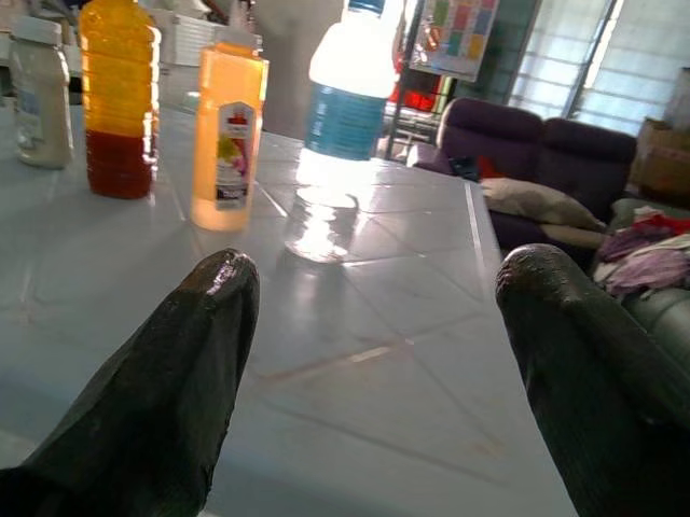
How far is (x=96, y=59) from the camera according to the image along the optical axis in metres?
0.366

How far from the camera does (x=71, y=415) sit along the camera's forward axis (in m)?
0.064

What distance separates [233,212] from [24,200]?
0.173 meters

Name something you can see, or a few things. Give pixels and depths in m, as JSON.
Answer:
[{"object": "blue-labelled bottle", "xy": [345, 128], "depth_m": 0.331}]

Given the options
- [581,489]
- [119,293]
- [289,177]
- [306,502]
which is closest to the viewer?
[581,489]

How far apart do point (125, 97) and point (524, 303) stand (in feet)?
1.317

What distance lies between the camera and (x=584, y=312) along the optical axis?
70 mm

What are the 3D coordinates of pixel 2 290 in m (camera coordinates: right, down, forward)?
(-0.198, 0.022, 0.251)

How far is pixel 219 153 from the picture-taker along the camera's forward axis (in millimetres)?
360

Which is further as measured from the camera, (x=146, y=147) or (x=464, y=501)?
(x=146, y=147)

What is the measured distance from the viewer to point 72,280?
0.900ft

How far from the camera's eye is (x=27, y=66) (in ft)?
1.325

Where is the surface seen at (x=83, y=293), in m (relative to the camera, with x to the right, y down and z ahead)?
(-0.160, 0.025, 0.265)

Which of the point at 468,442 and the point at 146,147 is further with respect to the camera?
the point at 146,147

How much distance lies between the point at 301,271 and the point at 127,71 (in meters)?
0.231

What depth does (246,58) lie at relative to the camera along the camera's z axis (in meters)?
0.335

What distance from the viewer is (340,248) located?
37.7 cm
